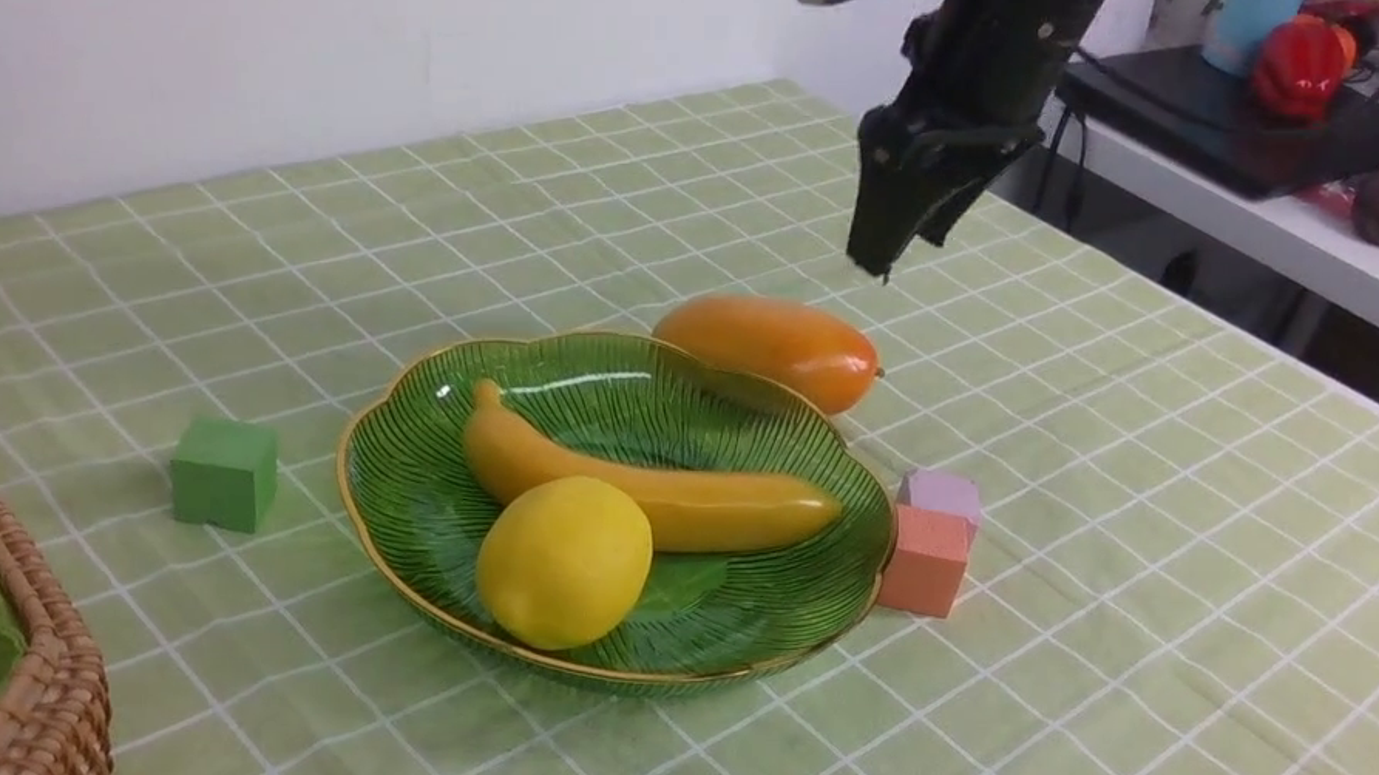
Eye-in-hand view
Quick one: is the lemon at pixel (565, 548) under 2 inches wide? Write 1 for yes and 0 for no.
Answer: 0
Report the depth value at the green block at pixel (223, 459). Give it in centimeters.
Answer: ~59.7 centimeters.
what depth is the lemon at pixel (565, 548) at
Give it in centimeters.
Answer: ~55.1 centimeters.
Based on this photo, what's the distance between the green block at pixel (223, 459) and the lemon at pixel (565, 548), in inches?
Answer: ~6.4 inches.
